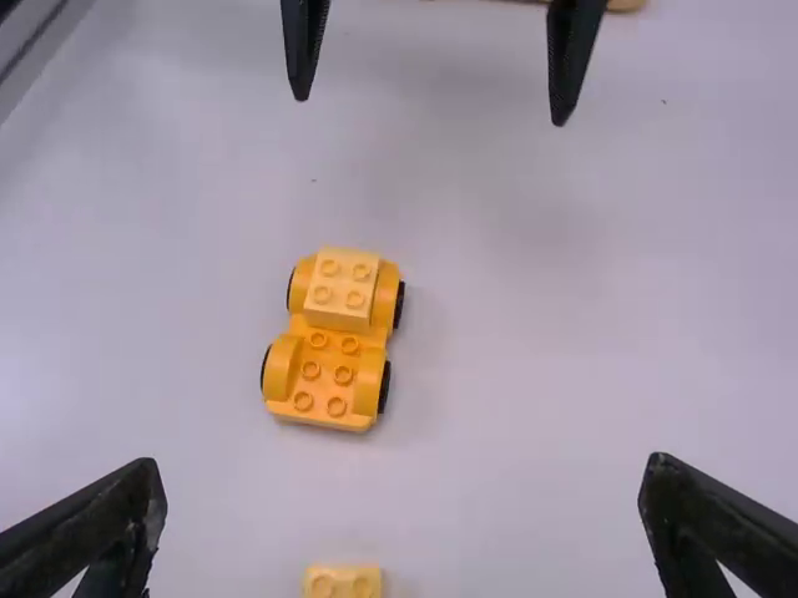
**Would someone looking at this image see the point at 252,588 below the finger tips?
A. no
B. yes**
B

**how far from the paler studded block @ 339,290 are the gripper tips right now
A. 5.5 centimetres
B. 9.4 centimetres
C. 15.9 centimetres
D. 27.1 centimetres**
C

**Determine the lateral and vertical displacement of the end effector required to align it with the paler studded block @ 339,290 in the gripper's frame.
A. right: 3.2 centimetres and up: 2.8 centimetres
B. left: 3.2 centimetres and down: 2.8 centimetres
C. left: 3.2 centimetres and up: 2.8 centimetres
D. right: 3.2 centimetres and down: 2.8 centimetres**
B

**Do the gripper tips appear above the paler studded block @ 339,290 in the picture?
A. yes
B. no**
B

